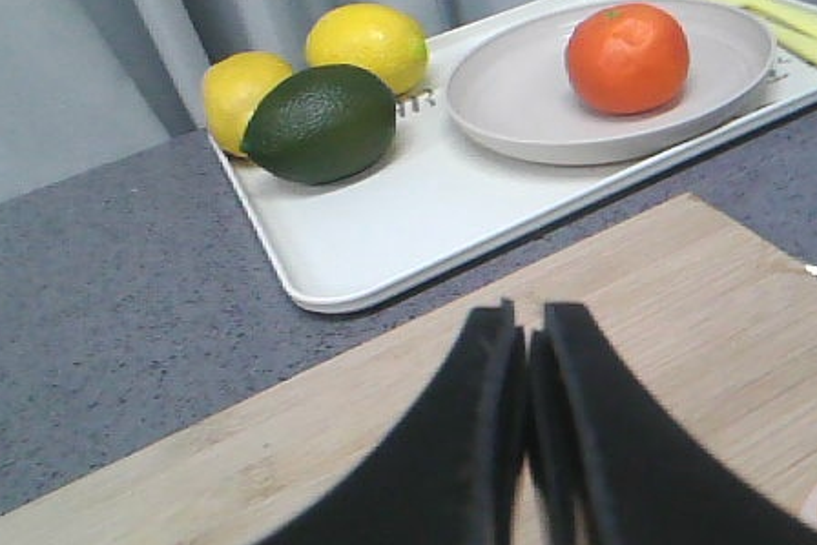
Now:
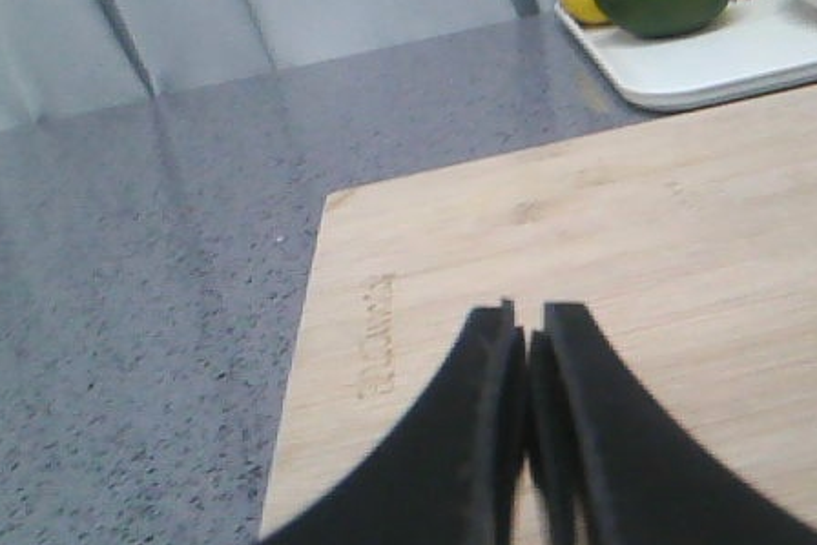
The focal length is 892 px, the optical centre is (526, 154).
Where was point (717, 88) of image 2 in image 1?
[389, 285]
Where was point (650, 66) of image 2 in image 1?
[318, 239]
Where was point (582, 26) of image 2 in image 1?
[240, 168]
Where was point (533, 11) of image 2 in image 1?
[186, 128]
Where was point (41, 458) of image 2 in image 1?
out of view
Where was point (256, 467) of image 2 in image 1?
out of view
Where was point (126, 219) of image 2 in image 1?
out of view
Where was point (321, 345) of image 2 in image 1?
out of view
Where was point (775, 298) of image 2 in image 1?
out of view
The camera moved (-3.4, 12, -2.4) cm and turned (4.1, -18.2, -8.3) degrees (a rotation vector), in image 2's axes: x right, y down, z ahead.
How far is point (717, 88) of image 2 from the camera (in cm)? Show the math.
Same point in image 1: (389, 285)
Lens distortion: small
With the camera's turn undone = (389, 285) rotated by (-4.1, 18.2, 8.3) degrees = (651, 350)
Disparity in y = 350 - 88 = 262 px
Pixels from centre = 350 - 154 = 196 px
Depth = (focal length * move down - pixels from centre * move ahead) / disparity = (892 * 12 - 196 * (-2.4)) / 262 = (10704 - (-470.4)) / 262 = 11174.4 / 262 = 42.7 cm
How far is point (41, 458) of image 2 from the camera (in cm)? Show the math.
Same point in image 1: out of view, so can't triangulate
Depth ≈ 27.2 cm
